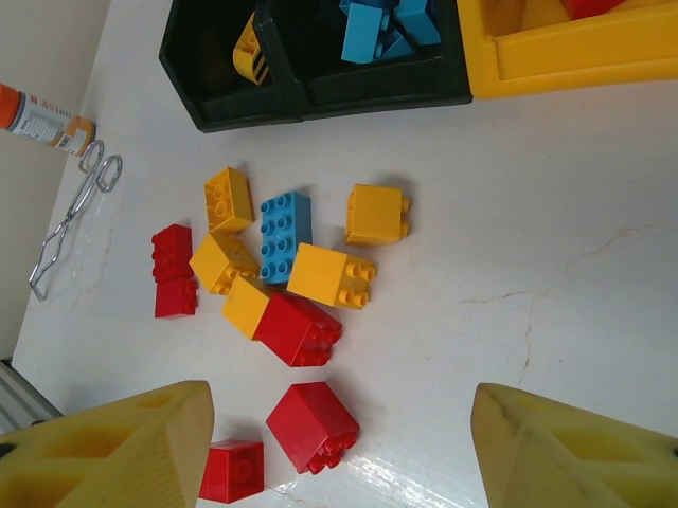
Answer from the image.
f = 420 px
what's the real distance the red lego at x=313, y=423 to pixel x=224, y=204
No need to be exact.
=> 7 in or so.
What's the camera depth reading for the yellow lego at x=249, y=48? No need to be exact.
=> Close to 14 in.
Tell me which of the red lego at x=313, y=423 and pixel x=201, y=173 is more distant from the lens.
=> Probably pixel x=201, y=173.
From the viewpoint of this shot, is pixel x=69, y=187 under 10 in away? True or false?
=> False.
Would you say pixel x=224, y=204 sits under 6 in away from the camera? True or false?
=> False.
